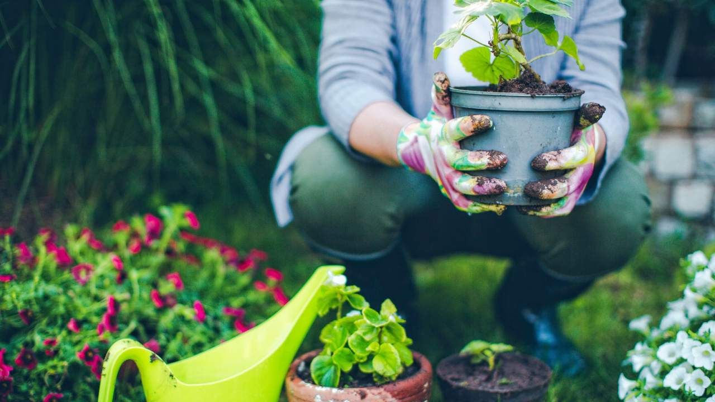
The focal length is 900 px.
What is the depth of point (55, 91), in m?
1.496
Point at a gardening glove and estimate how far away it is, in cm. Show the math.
Location: (448, 154)
Opposite edges: (433, 79), (500, 214)
Apparent size = √((500 - 433)² + (214 - 79)²) = 151 px
Physical size ≈ 16.6 cm
Distance from the camera = focal length × physical size / apparent size = 900 × 16.6 / 151 = 98.9 cm
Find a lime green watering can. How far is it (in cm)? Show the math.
Location: (224, 360)
Opposite edges: (98, 401), (342, 270)
Apparent size = √((342 - 98)² + (401 - 270)²) = 277 px
Physical size ≈ 32.1 cm
Distance from the camera = focal length × physical size / apparent size = 900 × 32.1 / 277 = 104.3 cm
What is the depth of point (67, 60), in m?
1.479
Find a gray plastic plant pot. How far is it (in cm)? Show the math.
Location: (518, 134)
Opposite edges: (502, 92), (539, 204)
Apparent size = √((539 - 502)² + (204 - 92)²) = 118 px
Physical size ≈ 12.6 cm
Distance from the camera = focal length × physical size / apparent size = 900 × 12.6 / 118 = 96.1 cm
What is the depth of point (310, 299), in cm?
104.8
